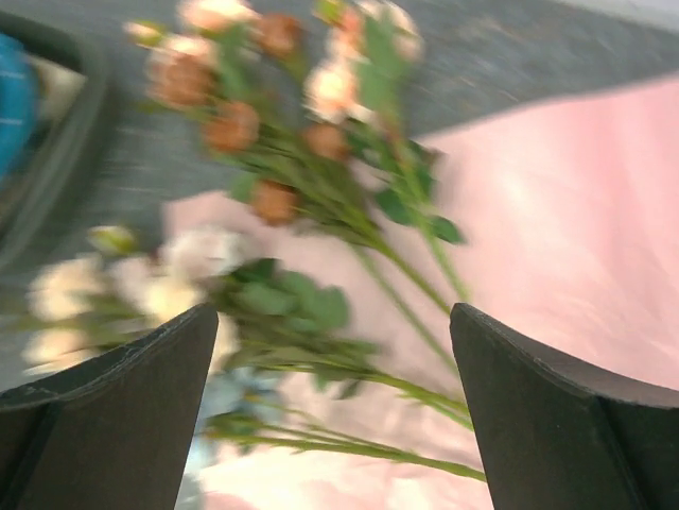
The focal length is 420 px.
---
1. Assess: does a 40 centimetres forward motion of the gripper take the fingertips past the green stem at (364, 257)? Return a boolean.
True
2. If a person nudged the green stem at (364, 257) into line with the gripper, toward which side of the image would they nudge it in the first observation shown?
Left.
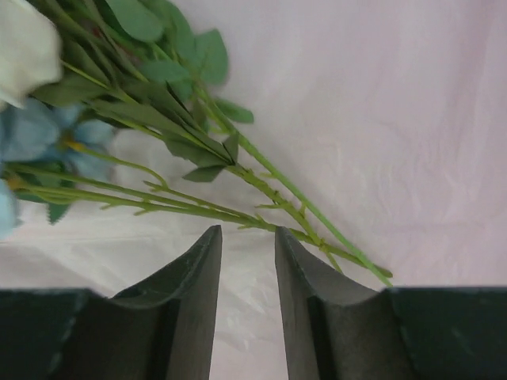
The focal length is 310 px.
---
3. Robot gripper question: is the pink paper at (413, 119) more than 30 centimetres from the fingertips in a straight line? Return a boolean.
False
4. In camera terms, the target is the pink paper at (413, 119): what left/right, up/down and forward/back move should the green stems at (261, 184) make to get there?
Right 14.3 centimetres, then up 6.1 centimetres, then forward 5.5 centimetres.
